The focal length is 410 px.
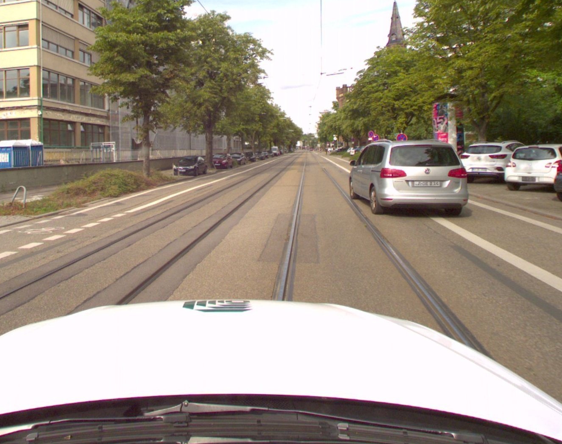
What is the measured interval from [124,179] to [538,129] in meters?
23.3

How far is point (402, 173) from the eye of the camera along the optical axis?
8900mm

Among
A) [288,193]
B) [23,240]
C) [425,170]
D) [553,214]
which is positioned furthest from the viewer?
[288,193]

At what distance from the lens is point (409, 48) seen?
22415 mm

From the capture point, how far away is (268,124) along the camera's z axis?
2853 inches

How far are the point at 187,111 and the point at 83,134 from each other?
19.8 metres

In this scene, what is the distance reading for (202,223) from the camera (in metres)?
8.71

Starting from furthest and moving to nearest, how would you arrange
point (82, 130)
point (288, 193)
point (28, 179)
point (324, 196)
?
point (82, 130)
point (28, 179)
point (288, 193)
point (324, 196)

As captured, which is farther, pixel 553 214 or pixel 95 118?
pixel 95 118

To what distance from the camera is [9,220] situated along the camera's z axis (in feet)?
33.1

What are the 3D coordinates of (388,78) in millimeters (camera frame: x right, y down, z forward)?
(9364, -12601, 36934)

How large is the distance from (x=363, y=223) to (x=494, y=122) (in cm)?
2205

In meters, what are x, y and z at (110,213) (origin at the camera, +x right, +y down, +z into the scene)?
(-4.65, -0.18, 10.65)

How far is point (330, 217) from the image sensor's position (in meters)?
9.42

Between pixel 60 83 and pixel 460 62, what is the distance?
102 feet

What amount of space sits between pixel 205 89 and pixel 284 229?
24546 mm

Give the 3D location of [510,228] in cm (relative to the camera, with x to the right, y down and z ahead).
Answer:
(408, 2, 850)

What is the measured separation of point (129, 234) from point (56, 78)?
1326 inches

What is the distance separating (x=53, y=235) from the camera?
7.67 m

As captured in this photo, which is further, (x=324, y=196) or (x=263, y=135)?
(x=263, y=135)

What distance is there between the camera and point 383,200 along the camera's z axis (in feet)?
29.9

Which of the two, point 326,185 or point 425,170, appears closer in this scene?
point 425,170

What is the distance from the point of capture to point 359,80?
38119mm
